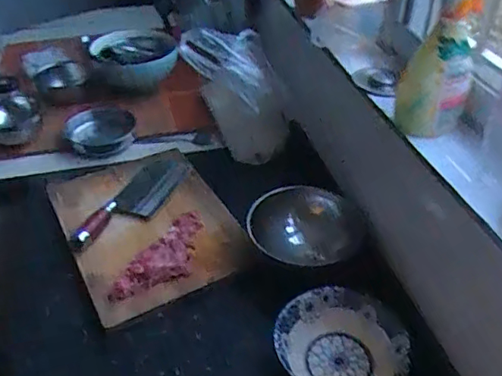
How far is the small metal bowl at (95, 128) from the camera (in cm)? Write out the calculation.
Edge pixels: (63, 131), (134, 131)
True size across the view: about 15.1 cm
Size in pixels = 134 - 63 = 71 px
Focal length: about 500 px
Depth = focal length * true size / size in pixels = 500 * 15.1 / 71 = 106.3 cm
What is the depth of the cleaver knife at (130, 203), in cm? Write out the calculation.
Edge pixels: (79, 252), (180, 160)
True size across the view: about 23.6 cm
Size in pixels = sqrt((180 - 79)^2 + (252 - 160)^2) = 137 px
Depth = focal length * true size / size in pixels = 500 * 23.6 / 137 = 86.1 cm
